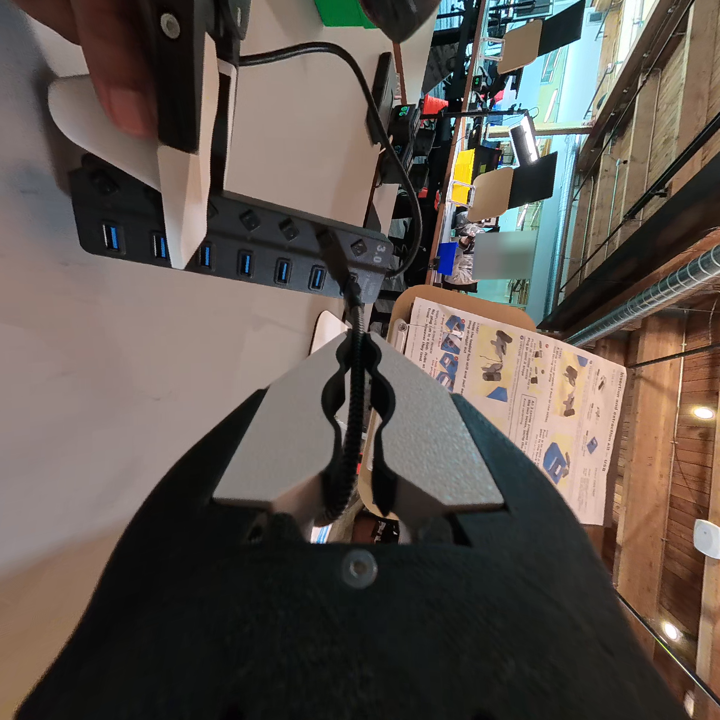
- what depth is pixel (652, 319) at
- 3744 millimeters from the camera.
- how far away is pixel (530, 387) from the camera in this shot
- Its depth is about 465 millimeters.
- Are the camera and pixel (343, 210) more than 1000 millimeters apart? Return a boolean.
- False
- How far is pixel (603, 343) from me, looking through this camera?
- It's 4885 millimeters away.
- Which has the lower depth value, pixel (458, 252) or pixel (262, 342)?
- Pixel (262, 342) is in front.
- Tell me if pixel (128, 519) is beyond 600 millimeters from the camera. Return a boolean.
- False
- how far is pixel (530, 387) from pixel (262, 342) in real life
- Estimated: 399 millimeters.
